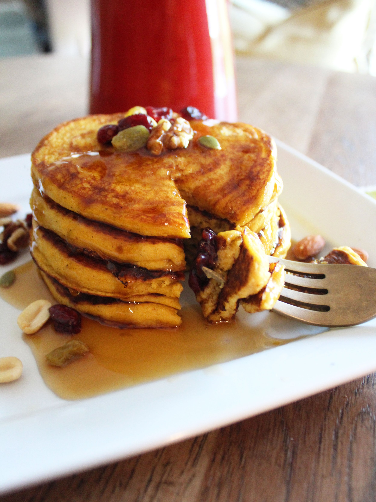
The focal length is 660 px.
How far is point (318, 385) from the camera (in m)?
0.207
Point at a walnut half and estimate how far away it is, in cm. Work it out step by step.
Position in the image: (169, 135)
Endpoints: (146, 145), (190, 127)
Span in pixels = sqrt((190 - 146)^2 + (145 - 127)^2) = 48 px
Physical span: about 1.9 cm
Distance from the camera = focal length * physical span / span in pixels = 660 * 1.9 / 48 = 26.1 cm
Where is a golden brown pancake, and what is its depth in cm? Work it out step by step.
Position in the image: (149, 222)
Endpoints: (34, 218), (287, 224)
Span in pixels = sqrt((287 - 34)^2 + (224 - 218)^2) = 253 px
Physical span: about 9.6 cm
Distance from the camera = focal length * physical span / span in pixels = 660 * 9.6 / 253 = 25.0 cm
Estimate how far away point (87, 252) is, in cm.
25.0
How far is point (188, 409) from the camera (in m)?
0.204
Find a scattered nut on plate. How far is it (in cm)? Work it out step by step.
Position in the image: (34, 316)
Endpoints: (22, 331), (47, 301)
Span in pixels = sqrt((47 - 22)^2 + (331 - 301)^2) = 39 px
Physical span: about 1.5 cm
Distance from the camera = focal length * physical span / span in pixels = 660 * 1.5 / 39 = 25.4 cm
